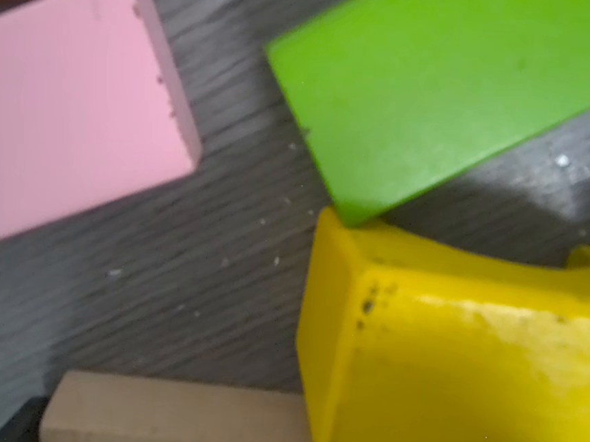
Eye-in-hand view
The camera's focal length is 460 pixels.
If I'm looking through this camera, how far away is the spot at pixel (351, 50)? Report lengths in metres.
0.063 m
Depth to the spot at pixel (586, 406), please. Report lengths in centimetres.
7.0 cm
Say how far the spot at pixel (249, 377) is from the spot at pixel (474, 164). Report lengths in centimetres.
5.9 cm
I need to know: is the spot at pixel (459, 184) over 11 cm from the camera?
no
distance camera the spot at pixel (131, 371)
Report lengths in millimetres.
95 mm
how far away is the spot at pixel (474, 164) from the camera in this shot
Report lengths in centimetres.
7.1 cm
